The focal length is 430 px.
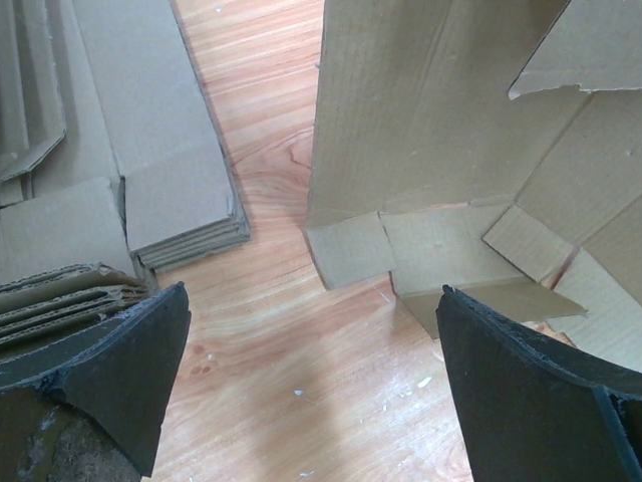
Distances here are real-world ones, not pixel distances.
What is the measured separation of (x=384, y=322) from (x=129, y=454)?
170mm

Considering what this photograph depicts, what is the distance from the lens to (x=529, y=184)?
0.854 feet

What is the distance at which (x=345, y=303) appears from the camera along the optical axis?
251 mm

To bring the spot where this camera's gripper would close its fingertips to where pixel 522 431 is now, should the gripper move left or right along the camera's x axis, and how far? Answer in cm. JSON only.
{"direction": "right", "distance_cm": 4.5}

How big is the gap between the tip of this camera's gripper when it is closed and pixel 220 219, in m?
0.08

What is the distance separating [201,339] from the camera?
0.23 m

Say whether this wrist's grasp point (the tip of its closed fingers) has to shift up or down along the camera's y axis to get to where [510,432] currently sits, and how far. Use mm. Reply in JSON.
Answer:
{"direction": "down", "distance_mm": 24}

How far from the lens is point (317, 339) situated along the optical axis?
242 millimetres

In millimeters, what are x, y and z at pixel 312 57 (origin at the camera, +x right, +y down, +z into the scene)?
(-6, -130, 308)

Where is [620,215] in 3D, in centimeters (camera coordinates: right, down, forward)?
(14.6, -1.2, 21.1)

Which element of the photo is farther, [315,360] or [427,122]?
[315,360]

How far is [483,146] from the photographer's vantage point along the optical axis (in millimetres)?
226

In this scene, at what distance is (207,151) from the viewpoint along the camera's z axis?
0.24m

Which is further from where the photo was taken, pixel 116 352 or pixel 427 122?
pixel 427 122

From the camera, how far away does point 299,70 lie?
30.3 centimetres

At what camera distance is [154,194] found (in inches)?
8.92

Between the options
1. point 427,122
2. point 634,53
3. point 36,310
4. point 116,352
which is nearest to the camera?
point 116,352

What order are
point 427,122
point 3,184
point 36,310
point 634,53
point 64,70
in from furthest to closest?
1. point 64,70
2. point 3,184
3. point 427,122
4. point 36,310
5. point 634,53

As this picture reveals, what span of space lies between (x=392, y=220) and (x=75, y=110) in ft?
0.66

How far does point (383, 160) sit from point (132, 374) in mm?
154

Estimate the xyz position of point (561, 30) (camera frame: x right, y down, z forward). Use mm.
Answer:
(70, -61, 126)

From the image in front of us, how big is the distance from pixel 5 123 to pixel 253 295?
0.17 metres

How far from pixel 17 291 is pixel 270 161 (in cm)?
15.9

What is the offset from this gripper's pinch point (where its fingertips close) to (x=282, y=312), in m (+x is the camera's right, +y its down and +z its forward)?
(-0.019, 0.022, 0.096)

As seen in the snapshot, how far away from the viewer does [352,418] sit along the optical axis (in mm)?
230

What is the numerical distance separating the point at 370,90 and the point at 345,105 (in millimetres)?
12

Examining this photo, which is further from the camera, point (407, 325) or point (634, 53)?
point (407, 325)
